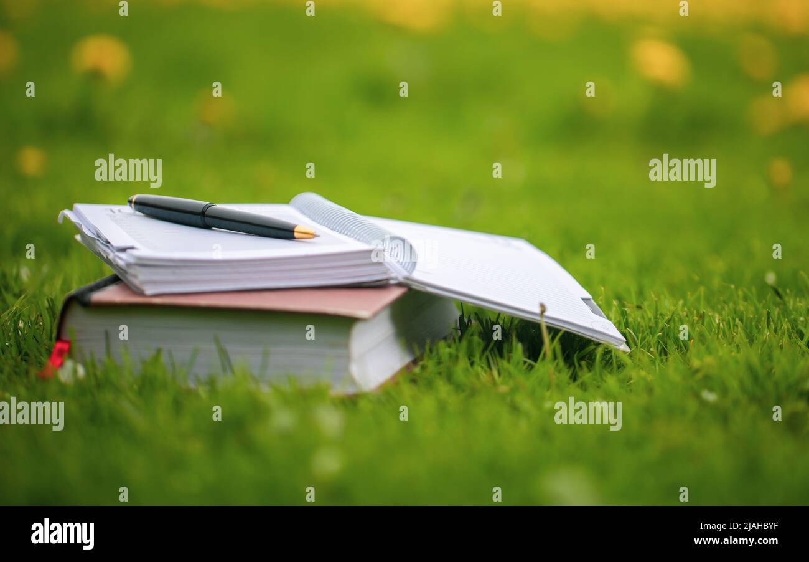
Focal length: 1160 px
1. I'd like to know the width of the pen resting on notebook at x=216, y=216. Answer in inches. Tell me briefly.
The estimated width of the pen resting on notebook at x=216, y=216 is 0.6in.
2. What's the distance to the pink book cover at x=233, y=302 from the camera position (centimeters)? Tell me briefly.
The range from the camera to the pink book cover at x=233, y=302 is 69.0cm.
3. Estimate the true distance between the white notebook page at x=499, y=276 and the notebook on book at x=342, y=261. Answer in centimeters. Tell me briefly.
From the white notebook page at x=499, y=276 to the notebook on book at x=342, y=261 it is 11.7cm.
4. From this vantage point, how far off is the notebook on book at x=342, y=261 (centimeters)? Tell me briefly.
From the viewpoint of this photo, the notebook on book at x=342, y=261 is 71.7cm away.
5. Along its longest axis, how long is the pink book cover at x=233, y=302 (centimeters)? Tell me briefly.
The estimate for the length of the pink book cover at x=233, y=302 is 20.7cm.
